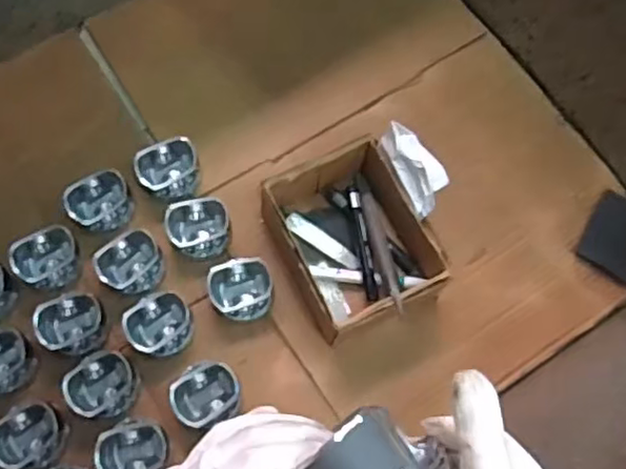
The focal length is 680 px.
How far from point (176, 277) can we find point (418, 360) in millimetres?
317

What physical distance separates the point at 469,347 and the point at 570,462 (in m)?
0.45

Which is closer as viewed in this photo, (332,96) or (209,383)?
(209,383)

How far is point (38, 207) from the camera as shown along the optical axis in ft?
2.97

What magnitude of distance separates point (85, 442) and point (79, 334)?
0.12m

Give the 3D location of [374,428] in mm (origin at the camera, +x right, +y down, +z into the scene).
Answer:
(26, 82, 289)

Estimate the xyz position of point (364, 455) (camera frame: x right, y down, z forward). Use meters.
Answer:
(0.021, 0.092, 0.284)

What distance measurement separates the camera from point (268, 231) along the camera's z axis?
84.9 centimetres

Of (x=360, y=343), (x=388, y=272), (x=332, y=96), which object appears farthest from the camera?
(x=332, y=96)

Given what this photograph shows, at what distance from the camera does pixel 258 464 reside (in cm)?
27.9

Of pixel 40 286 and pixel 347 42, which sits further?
pixel 347 42

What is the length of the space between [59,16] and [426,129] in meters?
0.51

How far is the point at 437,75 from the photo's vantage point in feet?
3.02

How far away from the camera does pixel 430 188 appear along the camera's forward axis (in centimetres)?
76.3

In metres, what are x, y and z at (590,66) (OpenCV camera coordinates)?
(0.331, -0.201, 0.832)

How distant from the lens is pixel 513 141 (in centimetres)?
89.2

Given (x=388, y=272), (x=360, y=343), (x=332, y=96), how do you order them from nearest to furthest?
1. (x=388, y=272)
2. (x=360, y=343)
3. (x=332, y=96)

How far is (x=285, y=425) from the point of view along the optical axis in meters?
0.31

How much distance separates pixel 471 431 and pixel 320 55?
755 mm

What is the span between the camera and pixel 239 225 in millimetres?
864

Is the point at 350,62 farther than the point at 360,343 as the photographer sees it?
Yes

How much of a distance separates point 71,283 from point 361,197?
37.5 cm

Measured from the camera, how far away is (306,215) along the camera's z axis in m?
0.86
